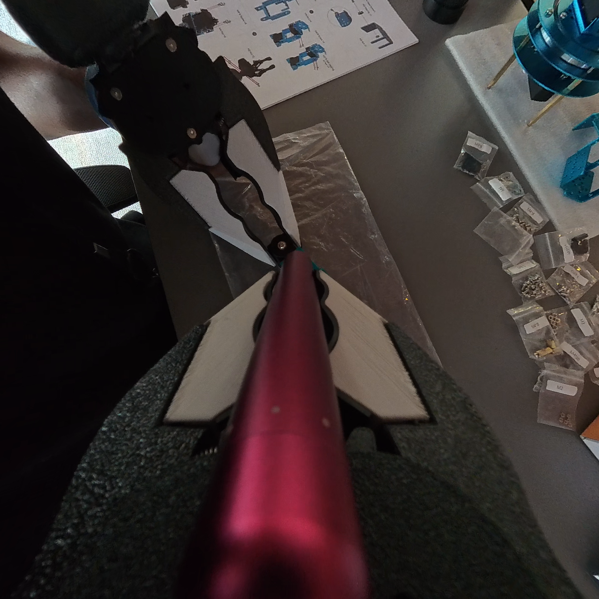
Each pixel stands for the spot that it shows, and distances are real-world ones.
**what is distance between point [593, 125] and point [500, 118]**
about 9.8cm

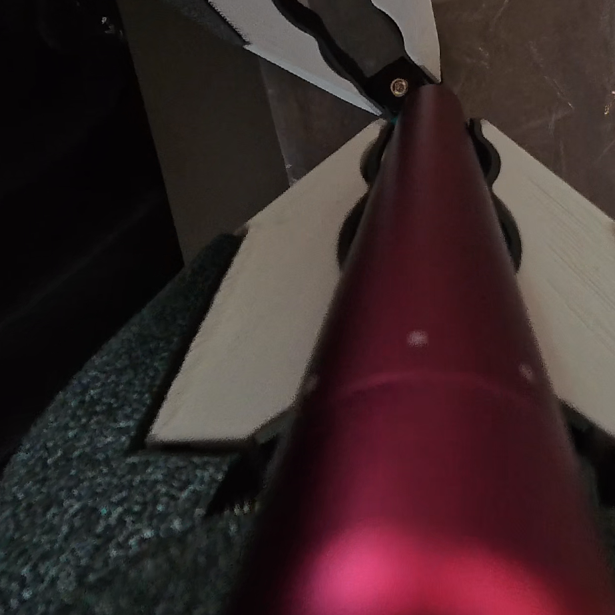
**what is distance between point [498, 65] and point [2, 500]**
about 23.6cm

